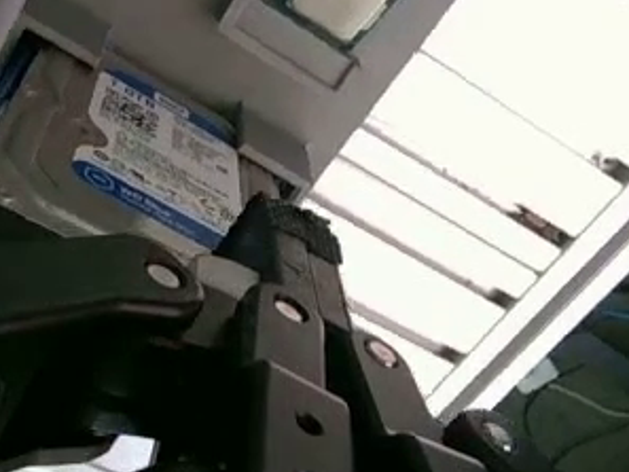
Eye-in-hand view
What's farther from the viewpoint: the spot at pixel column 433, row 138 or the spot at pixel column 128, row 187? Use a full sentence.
Ranking the spot at pixel column 433, row 138 and the spot at pixel column 128, row 187 by depth, the farther comes out as the spot at pixel column 433, row 138.

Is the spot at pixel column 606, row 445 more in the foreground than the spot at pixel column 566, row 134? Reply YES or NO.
NO

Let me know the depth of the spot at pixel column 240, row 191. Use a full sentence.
Seen from the camera, the spot at pixel column 240, row 191 lies at a depth of 29.3 centimeters.

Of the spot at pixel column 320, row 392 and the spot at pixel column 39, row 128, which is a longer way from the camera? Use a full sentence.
Seen from the camera, of the spot at pixel column 320, row 392 and the spot at pixel column 39, row 128 the further one is the spot at pixel column 39, row 128.

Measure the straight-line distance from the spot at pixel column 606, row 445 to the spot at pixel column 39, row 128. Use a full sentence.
The 3D distance between the spot at pixel column 606, row 445 and the spot at pixel column 39, row 128 comes to 161.8 centimeters.

